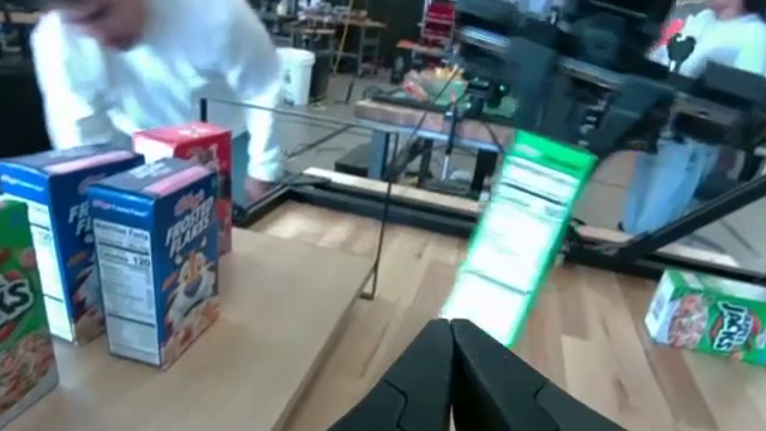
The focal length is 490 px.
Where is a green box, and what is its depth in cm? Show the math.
Pixel: (714, 315)
Endpoints: (712, 353), (728, 280)
Size in the image = √((728 - 712)² + (353 - 280)²) = 75 px
Physical size ≈ 8.1 cm
Depth = focal length × physical size / size in the image = 490 × 8.1 / 75 = 52.9 cm
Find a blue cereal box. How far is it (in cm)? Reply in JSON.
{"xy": [45, 178], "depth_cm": 28.3}
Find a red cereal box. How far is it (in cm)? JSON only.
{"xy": [195, 142], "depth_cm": 39.7}
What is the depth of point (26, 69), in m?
2.729
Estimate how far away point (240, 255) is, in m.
0.485
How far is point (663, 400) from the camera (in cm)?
44.5
